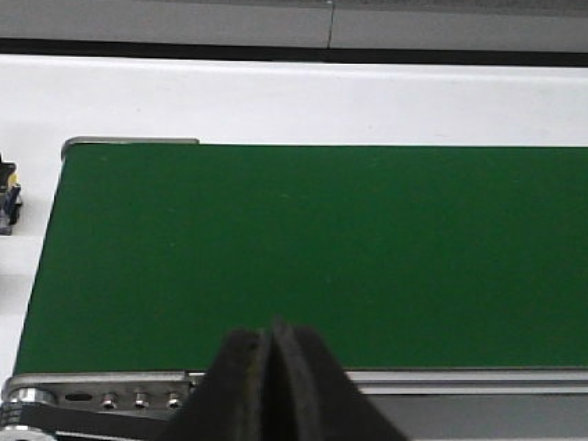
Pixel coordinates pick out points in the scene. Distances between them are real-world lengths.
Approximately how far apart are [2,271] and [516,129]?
15.24 inches

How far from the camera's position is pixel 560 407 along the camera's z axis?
38.7 cm

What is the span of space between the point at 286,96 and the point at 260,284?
0.807 feet

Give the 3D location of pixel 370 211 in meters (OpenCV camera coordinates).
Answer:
(0.042, -0.005, 0.378)

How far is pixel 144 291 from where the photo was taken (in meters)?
0.331

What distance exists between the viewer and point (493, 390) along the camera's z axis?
32.5cm

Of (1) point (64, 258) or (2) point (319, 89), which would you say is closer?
(1) point (64, 258)

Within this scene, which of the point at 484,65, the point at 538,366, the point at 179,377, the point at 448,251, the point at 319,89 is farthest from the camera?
the point at 484,65

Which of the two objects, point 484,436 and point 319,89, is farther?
point 319,89

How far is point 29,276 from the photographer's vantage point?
0.413 m

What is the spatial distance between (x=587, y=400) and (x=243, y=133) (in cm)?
28.8

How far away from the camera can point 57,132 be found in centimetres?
49.7

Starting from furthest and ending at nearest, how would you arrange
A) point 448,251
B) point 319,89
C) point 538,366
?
point 319,89, point 448,251, point 538,366

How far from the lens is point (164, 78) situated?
55.0 cm

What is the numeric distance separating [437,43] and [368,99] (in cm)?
8.4

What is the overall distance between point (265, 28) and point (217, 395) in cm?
50.5

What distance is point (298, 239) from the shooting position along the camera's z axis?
1.182 ft

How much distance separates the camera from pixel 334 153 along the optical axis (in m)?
0.405

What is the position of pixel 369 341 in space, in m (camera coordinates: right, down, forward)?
(0.035, 0.057, 0.322)

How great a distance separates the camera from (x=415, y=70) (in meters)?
0.583

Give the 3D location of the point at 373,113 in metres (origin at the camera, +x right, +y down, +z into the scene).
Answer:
(0.063, -0.085, 0.542)

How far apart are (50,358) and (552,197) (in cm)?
28.2

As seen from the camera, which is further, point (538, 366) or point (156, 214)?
point (156, 214)
